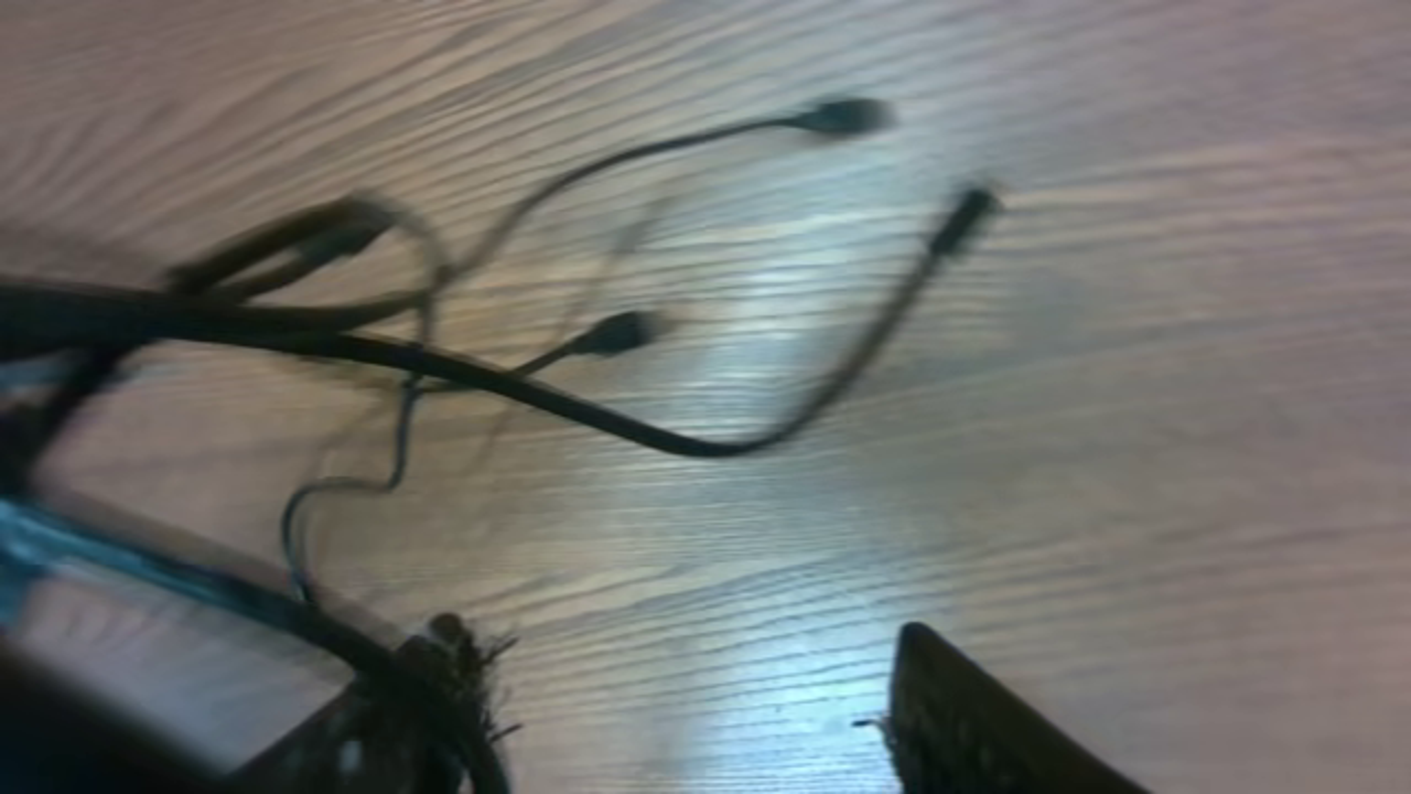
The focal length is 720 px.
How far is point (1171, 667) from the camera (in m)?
0.333
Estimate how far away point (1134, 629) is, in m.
0.334
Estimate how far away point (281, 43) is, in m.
0.367
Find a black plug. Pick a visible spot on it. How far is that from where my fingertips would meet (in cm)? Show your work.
Where the fingertips would meet: pixel (698, 656), depth ~ 9.5 cm
Black plug: pixel (854, 117), depth ~ 32.3 cm
Forward = object depth - fingertip depth = 32.3 - 9.5 = 22.8 cm
Right of the fingertips ~ 7.0 cm
Down from the fingertips ~ -15.9 cm
Total distance = sqrt(forward**2 + right**2 + down**2) = sqrt(22.8**2 + 7.0**2 + (-15.9)**2) = 28.7 cm
